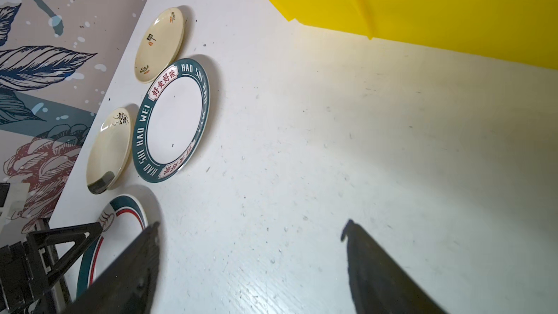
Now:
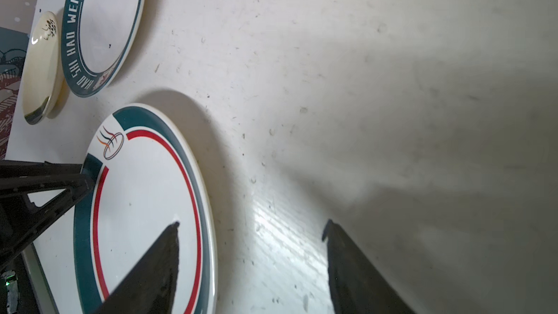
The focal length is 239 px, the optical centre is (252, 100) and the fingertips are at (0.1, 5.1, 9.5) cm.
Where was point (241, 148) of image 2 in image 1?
[265, 237]
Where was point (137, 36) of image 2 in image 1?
[198, 146]
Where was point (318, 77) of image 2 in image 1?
[314, 199]
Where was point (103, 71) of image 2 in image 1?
[166, 163]
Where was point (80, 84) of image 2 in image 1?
[146, 170]
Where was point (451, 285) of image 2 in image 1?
out of view
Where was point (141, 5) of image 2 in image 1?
[204, 125]
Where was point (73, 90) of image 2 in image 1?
[139, 174]
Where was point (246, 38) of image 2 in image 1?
[271, 164]
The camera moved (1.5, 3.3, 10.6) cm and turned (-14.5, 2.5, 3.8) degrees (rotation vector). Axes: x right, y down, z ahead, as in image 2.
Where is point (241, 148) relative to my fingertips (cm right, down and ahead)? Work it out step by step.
Same point in image 1: (265, 237)
Lens distortion: small
Corrected for the turn = (265, 237) rotated by (14.5, -2.5, -3.8) degrees = (260, 165)
Parallax in x = 260 − 241 = 19 px
Pixels from centre = 260 − 252 = 8 px
Depth = (focal length × move right − pixels from centre × move ahead) / parallax = (239 × 1.5 − 8 × 10.6) / 19 = (358.5 − 84.8) / 19 = 273.7 / 19 = 14.4 cm
Right of the camera ≈ -0.7 cm
Down from the camera ≈ 2.7 cm
Offset = (right, down, depth) − fingertips = (-0.7, 2.7, 14.4) − (0.1, 5.1, 9.5) = (-0.8, -2.4, 4.9) cm
Would closing now pinch that exact spot? no
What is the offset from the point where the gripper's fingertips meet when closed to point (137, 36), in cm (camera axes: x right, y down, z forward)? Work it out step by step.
Same point in image 1: (198, 146)
Lens distortion: small, but non-square pixels can throw off triangulation
Estimated depth ≈ 22.5 cm
Right of the camera ≈ -10.8 cm
Down from the camera ≈ -5.6 cm
Offset = (right, down, depth) − fingertips = (-10.8, -5.6, 22.5) − (0.1, 5.1, 9.5) = (-10.9, -10.7, 13.0) cm
Would closing now pinch that exact spot? no
